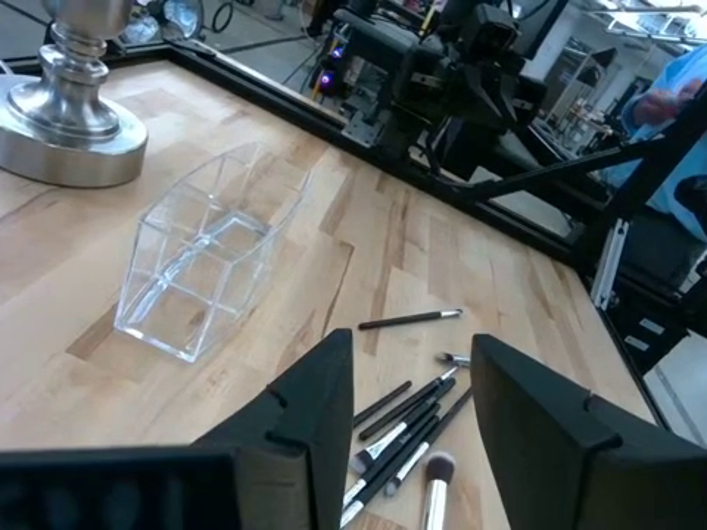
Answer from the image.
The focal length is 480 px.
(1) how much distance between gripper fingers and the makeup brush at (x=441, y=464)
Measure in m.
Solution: 0.204
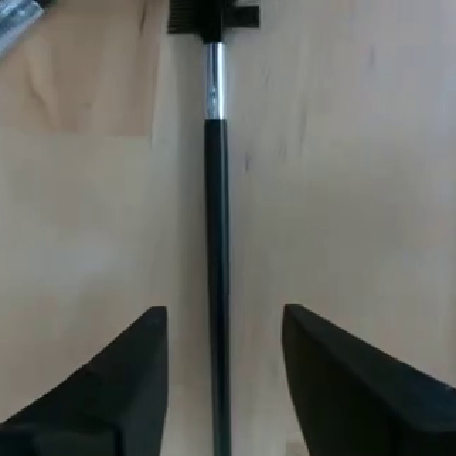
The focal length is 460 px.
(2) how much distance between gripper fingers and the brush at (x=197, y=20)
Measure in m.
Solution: 0.084
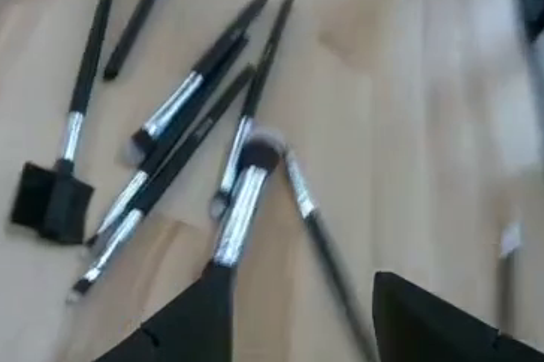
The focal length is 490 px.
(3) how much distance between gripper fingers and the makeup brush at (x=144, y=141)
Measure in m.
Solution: 0.112
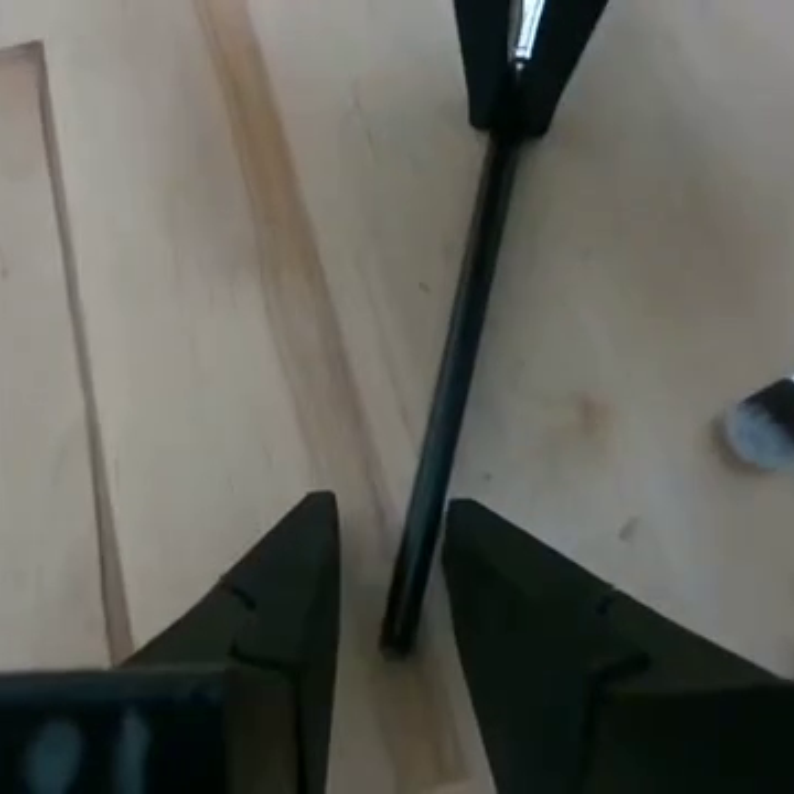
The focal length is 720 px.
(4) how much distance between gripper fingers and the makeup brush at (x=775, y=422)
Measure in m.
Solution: 0.055
